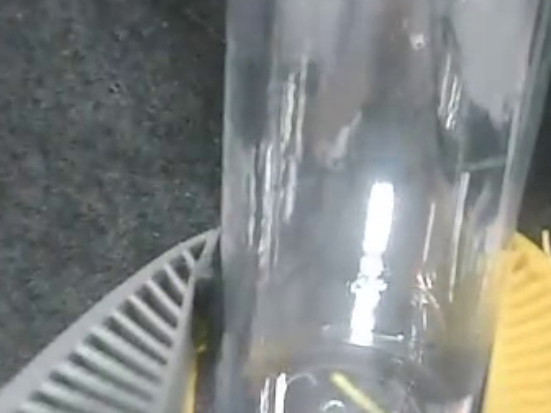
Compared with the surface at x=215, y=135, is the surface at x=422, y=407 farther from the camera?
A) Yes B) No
B)
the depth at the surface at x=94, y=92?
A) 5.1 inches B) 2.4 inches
A)
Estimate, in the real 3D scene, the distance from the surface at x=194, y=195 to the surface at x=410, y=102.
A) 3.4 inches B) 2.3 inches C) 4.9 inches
B)
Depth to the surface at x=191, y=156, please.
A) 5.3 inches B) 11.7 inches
A)
